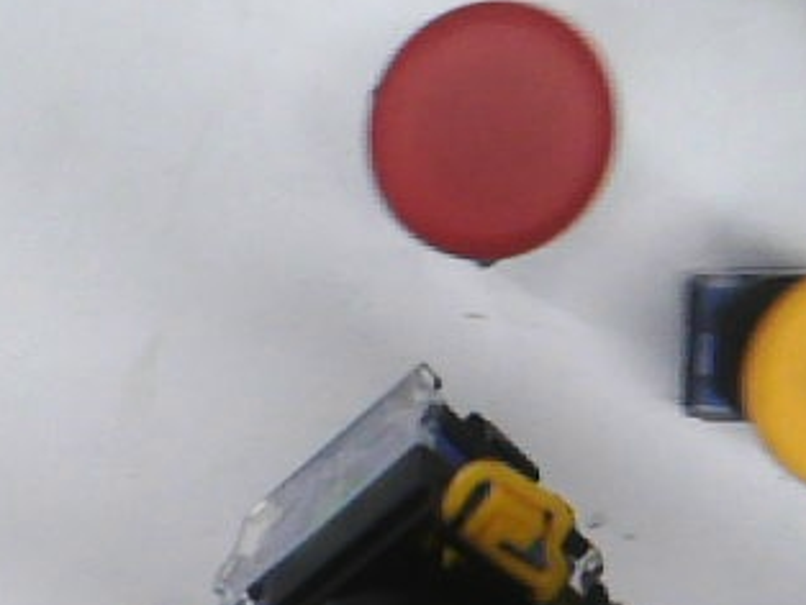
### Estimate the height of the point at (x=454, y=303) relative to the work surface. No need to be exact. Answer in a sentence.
The point at (x=454, y=303) is 0 inches above the work surface.

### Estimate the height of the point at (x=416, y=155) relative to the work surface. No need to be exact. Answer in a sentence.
The point at (x=416, y=155) is 3 inches above the work surface.

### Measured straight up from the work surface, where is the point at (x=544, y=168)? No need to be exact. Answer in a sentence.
Relative to the work surface, the height of the point at (x=544, y=168) is 3 inches.

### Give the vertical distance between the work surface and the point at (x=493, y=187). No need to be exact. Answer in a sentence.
The point at (x=493, y=187) is 3 inches above the work surface.

